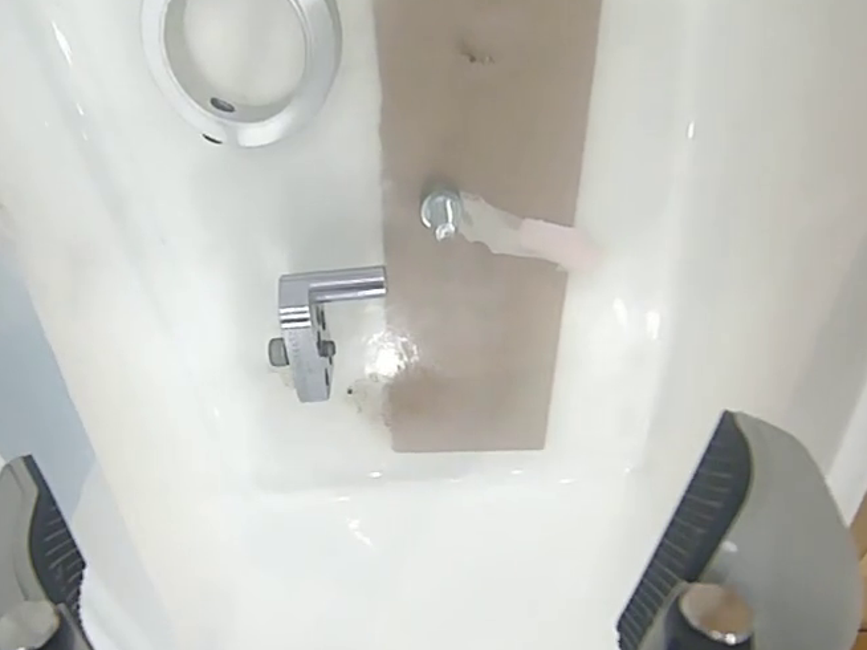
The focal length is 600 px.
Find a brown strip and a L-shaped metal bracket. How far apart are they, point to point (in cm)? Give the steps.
Brown strip: at (484, 12), depth ~ 15.8 cm
L-shaped metal bracket: at (312, 326), depth ~ 21.1 cm
Difference in the image plane ~ 9.4 cm
Depth difference = 21.1 - 15.8 = 5.3 cm
Total distance = sqrt(difference in the image plane**2 + depth difference**2) = sqrt(9.4**2 + 5.3**2) = 10.8 cm
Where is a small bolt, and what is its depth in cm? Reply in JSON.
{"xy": [442, 207], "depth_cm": 19.2}
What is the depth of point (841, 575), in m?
0.080
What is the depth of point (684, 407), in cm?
24.8
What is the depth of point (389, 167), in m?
0.185
